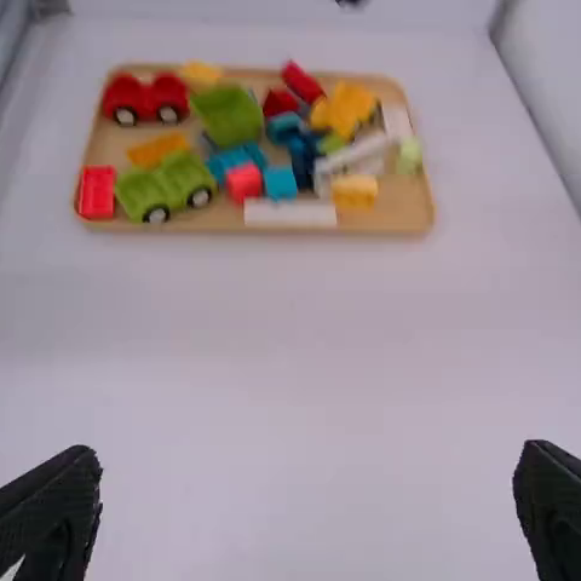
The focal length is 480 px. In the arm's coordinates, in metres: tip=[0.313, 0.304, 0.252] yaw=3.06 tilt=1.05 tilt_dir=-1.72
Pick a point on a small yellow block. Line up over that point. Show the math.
Small yellow block: pixel (355, 189)
Going straight down, the gripper lands at: (264, 570)
Offset right in the picture: about 0.075 m
Offset up in the picture: about 0.341 m
Picture right, in the arm's axes = (cos(yaw), sin(yaw)) = (cos(3.06), sin(3.06)) = (-0.997, 0.082)
Picture up, in the arm's axes = (-sin(yaw), cos(yaw)) = (-0.082, -0.997)
Move = offset right * picture right + offset up * picture up = 0.075 * (-0.997, 0.082) + 0.341 * (-0.082, -0.997) = (-0.103, -0.334) m
New position = tip + move = (0.313, 0.304) + (-0.103, -0.334) = (0.210, -0.030) m
Distance to move = sqrt((-0.103)^2 + (-0.334)^2) = 0.350 m
Lined up to begin with (within 0.02 m)? 0.350 >= 0.02, so no
